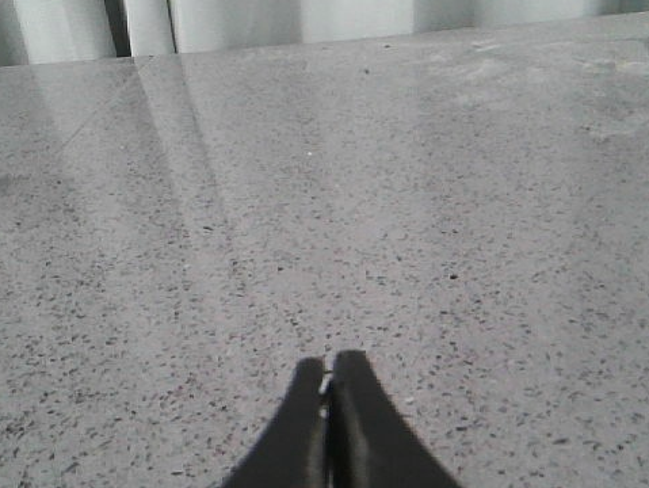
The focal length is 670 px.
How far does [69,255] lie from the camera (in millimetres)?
321

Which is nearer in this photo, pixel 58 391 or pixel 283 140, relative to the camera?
pixel 58 391

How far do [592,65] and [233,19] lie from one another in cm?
32.9

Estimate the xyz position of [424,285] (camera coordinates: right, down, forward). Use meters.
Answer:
(0.041, 0.017, 0.271)

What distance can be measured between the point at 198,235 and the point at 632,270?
194mm

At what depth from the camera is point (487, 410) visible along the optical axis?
21.0cm

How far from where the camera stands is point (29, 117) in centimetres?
51.2

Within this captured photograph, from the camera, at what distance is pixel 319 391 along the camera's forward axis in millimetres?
98

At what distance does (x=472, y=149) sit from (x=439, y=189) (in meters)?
0.055

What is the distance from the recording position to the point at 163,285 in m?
0.289

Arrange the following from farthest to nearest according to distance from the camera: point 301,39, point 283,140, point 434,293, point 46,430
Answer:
point 301,39, point 283,140, point 434,293, point 46,430

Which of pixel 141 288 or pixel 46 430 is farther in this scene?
pixel 141 288

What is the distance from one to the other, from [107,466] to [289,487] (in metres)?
0.150

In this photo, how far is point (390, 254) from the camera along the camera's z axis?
294 mm

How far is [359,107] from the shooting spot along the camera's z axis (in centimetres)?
46.6

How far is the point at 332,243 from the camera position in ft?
1.006

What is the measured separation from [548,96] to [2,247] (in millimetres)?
344

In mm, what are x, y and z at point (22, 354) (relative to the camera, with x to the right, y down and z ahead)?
(-114, 42, 257)

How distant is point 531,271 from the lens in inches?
10.71

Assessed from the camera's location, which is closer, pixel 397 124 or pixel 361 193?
pixel 361 193

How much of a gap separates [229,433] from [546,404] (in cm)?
9.9

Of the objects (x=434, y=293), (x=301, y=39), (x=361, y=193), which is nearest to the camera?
(x=434, y=293)

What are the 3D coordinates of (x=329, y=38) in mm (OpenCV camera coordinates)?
(5, -200, 644)
